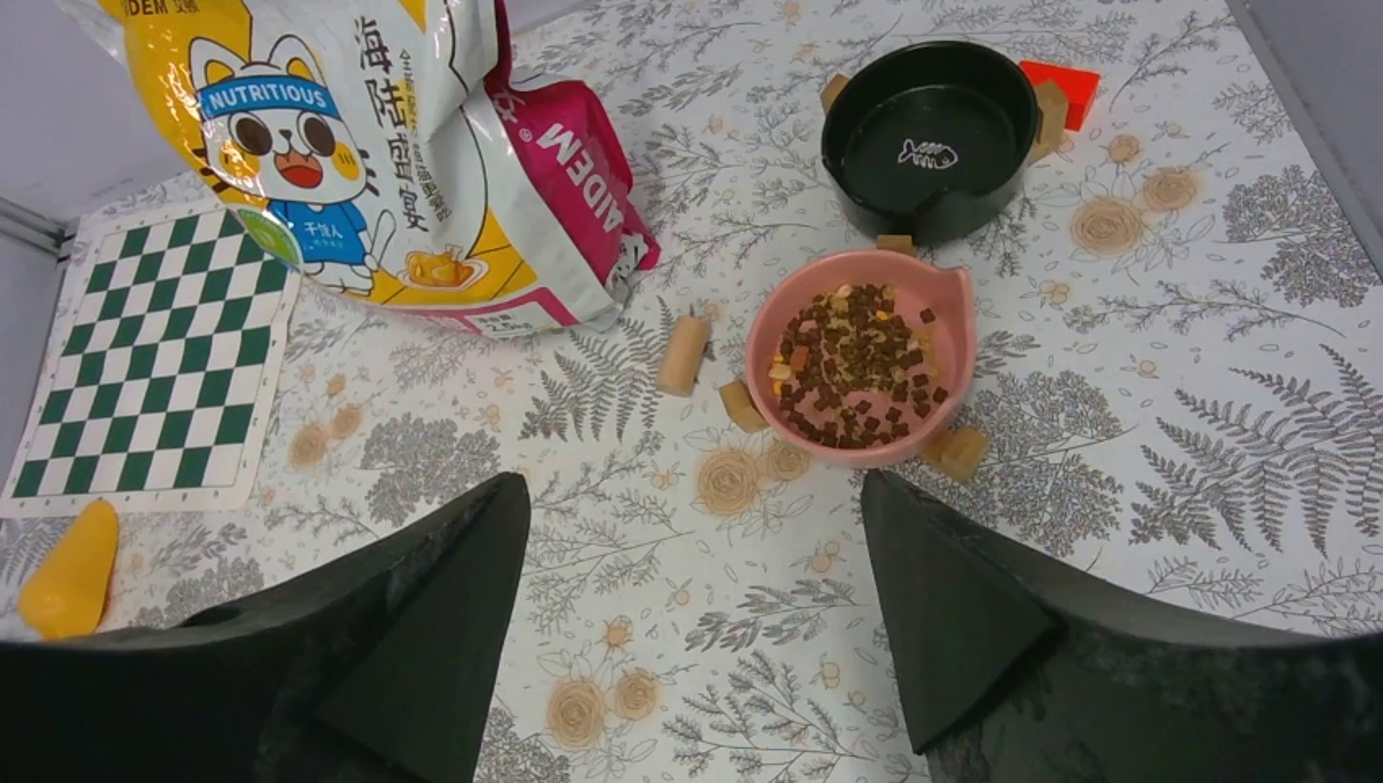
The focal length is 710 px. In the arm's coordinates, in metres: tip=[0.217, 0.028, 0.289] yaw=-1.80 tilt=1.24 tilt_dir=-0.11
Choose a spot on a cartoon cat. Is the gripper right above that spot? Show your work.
Cartoon cat: pixel (286, 155)
Going straight down, the gripper lands at: (864, 589)
Offset right in the image ≈ -0.301 m
Offset up in the image ≈ 0.249 m
Image right, in the arm's axes = (cos(yaw), sin(yaw)) = (cos(-1.80), sin(-1.80)) = (-0.227, -0.974)
Image up, in the arm's axes = (-sin(yaw), cos(yaw)) = (0.974, -0.227)
Move = offset right × image right + offset up × image up = -0.301 × (-0.227, -0.974) + 0.249 × (0.974, -0.227) = (0.311, 0.237) m
Target = tip + move = (0.217, 0.028) + (0.311, 0.237) = (0.528, 0.265) m
Distance to move = √(0.311² + 0.237²) = 0.391 m
Lined up (within 0.02 m)? 0.391 ≥ 0.02, so no
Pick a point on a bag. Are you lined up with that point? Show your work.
Bag: pixel (429, 180)
Going straight down, the gripper lands at: (864, 589)
Offset right in the image ≈ -0.186 m
Offset up in the image ≈ 0.200 m
Image right, in the arm's axes = (cos(yaw), sin(yaw)) = (cos(-1.80), sin(-1.80)) = (-0.227, -0.974)
Image up, in the arm's axes = (-sin(yaw), cos(yaw)) = (0.974, -0.227)
Move = offset right × image right + offset up × image up = -0.186 × (-0.227, -0.974) + 0.200 × (0.974, -0.227) = (0.237, 0.136) m
Target = tip + move = (0.217, 0.028) + (0.237, 0.136) = (0.454, 0.164) m
Distance to move = √(0.237² + 0.136²) = 0.273 m
Lined up (within 0.02 m)? 0.273 ≥ 0.02, so no
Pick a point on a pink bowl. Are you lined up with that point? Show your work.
Pink bowl: pixel (928, 286)
Going straight down, the gripper lands at: (864, 589)
Offset right in the image ≈ 0.055 m
Offset up in the image ≈ 0.166 m
Image right, in the arm's axes = (cos(yaw), sin(yaw)) = (cos(-1.80), sin(-1.80)) = (-0.227, -0.974)
Image up, in the arm's axes = (-sin(yaw), cos(yaw)) = (0.974, -0.227)
Move = offset right × image right + offset up × image up = 0.055 × (-0.227, -0.974) + 0.166 × (0.974, -0.227) = (0.149, -0.091) m
Target = tip + move = (0.217, 0.028) + (0.149, -0.091) = (0.366, -0.063) m
Distance to move = √(0.149² + (-0.091)²) = 0.175 m
Lined up (within 0.02 m)? 0.175 ≥ 0.02, so no
